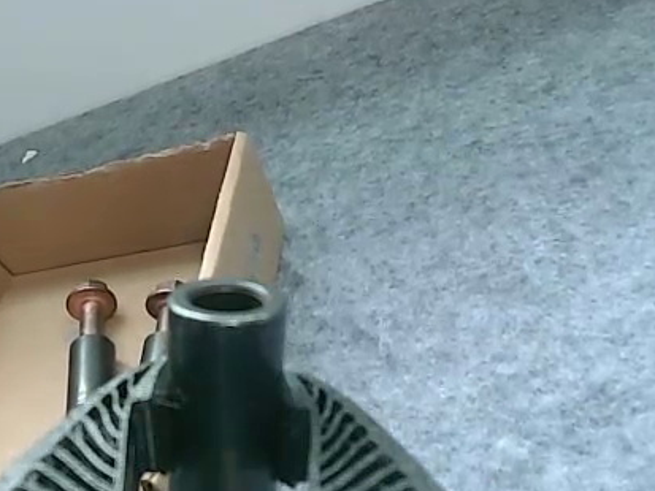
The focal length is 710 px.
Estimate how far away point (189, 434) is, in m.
0.107
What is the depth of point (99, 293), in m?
0.299
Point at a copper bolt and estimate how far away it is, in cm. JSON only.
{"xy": [92, 304], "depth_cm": 29.8}
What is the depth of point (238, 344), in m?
0.100
